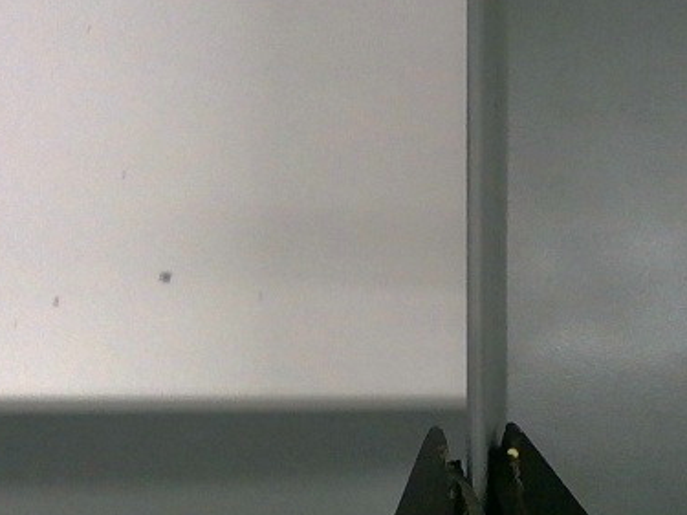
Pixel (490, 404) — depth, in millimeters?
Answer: 98 millimeters.
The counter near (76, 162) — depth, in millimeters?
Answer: 245 millimeters.
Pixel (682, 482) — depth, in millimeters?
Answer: 104 millimeters.
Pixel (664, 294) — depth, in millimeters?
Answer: 110 millimeters.
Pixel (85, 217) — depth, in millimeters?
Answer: 242 millimeters.
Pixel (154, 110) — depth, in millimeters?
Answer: 251 millimeters.
